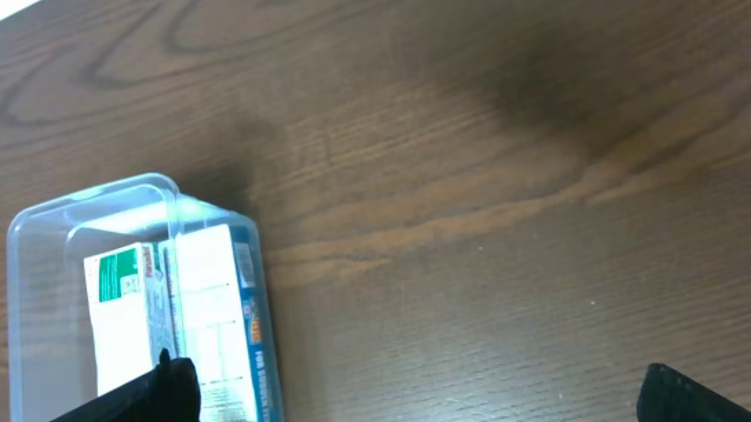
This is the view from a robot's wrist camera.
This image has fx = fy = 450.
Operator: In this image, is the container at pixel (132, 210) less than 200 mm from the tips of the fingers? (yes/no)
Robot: No.
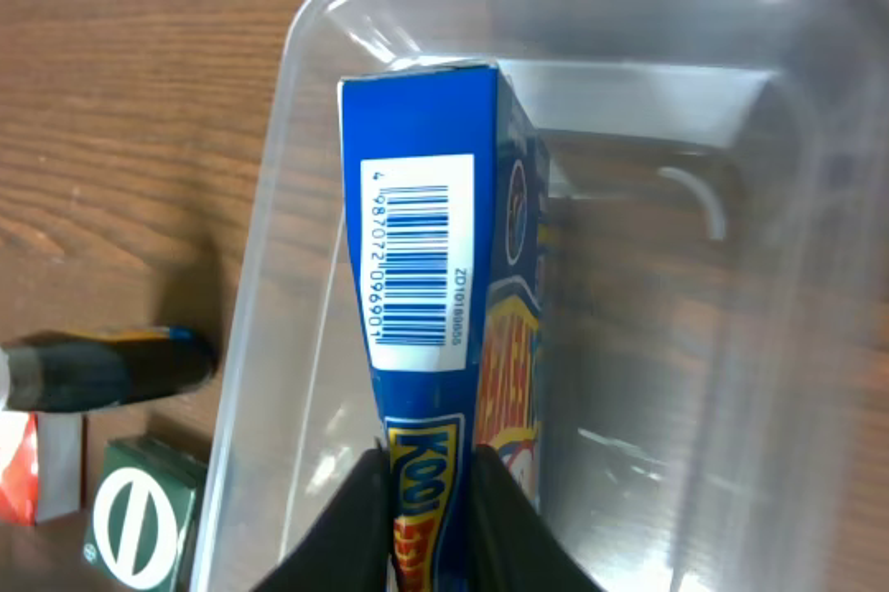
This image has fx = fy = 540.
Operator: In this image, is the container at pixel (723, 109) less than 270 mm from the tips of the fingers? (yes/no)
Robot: Yes.
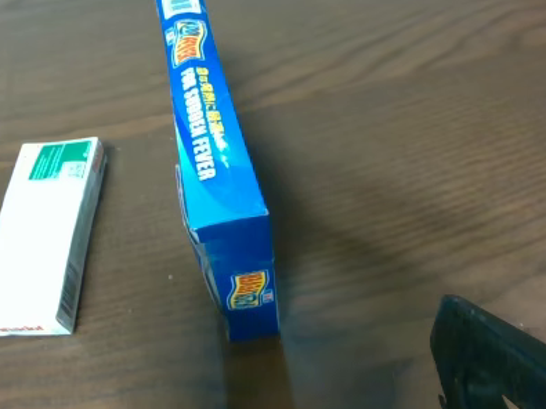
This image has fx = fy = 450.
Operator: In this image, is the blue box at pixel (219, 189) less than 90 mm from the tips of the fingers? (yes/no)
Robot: Yes.
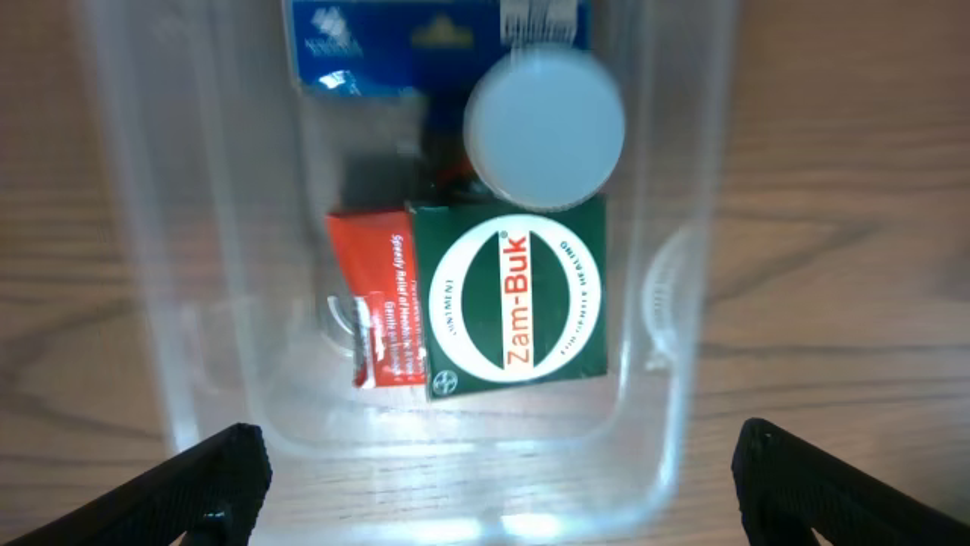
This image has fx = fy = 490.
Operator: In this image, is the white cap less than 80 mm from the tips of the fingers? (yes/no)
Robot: Yes.
